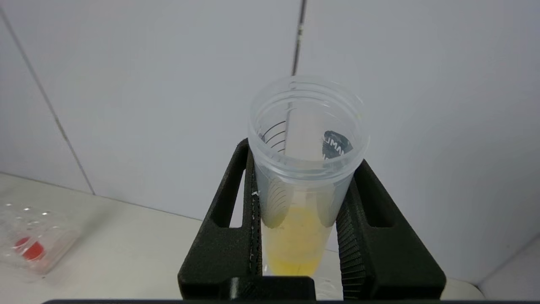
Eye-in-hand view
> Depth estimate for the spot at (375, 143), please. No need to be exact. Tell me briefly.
Somewhere near 369 mm.
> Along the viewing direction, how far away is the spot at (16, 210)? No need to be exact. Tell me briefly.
About 546 mm.
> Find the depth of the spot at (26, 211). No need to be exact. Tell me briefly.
Around 547 mm.
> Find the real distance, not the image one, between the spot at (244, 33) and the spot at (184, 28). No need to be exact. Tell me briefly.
73 mm or so.
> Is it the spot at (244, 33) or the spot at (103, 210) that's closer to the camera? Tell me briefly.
The spot at (244, 33) is closer to the camera.
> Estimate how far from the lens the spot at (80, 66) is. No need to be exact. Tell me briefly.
The spot at (80, 66) sits about 387 mm away.
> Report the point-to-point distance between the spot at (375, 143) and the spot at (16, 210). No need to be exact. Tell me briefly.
Close to 687 mm.
